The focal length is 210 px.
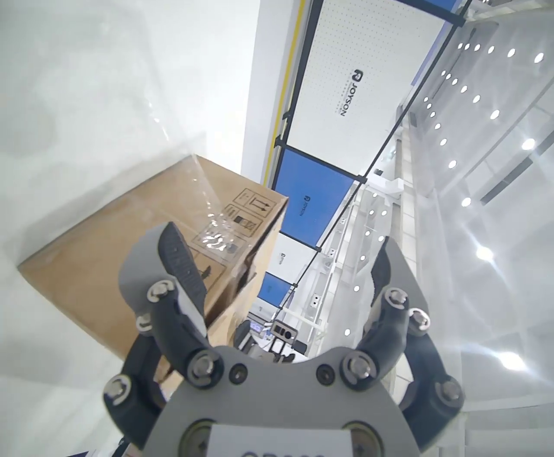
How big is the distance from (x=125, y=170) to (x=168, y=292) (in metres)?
0.217

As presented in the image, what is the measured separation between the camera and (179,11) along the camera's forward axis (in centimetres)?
18.9

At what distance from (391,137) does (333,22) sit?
3.826ft

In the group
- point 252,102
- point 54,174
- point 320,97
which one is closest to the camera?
point 54,174

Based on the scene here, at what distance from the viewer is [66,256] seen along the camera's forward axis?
7.05 inches

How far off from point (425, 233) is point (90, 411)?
635.1 centimetres

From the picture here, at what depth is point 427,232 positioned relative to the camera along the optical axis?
523.2 cm

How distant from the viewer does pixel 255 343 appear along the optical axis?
17.36 inches

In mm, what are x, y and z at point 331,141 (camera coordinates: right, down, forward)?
(547, -965, 2291)

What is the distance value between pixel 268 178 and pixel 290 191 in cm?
36.5

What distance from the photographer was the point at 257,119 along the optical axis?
6.058 feet

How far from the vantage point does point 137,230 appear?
21.4 centimetres

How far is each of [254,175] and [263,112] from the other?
2.480ft

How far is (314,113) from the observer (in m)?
2.168

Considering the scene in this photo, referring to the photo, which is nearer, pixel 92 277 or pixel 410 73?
pixel 92 277

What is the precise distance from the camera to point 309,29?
5.603ft

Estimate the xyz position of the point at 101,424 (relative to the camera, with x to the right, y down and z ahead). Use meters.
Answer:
(-0.382, 0.415, 0.390)

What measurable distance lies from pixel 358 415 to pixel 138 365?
7.5 centimetres

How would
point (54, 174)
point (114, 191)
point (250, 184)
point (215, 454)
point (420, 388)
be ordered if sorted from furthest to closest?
point (250, 184) > point (114, 191) > point (54, 174) > point (420, 388) > point (215, 454)

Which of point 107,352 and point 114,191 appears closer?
point 114,191

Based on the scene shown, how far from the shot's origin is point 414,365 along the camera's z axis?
0.072m

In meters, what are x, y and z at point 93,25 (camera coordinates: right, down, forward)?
(-0.143, -0.153, 0.137)

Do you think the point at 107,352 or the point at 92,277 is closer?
the point at 92,277
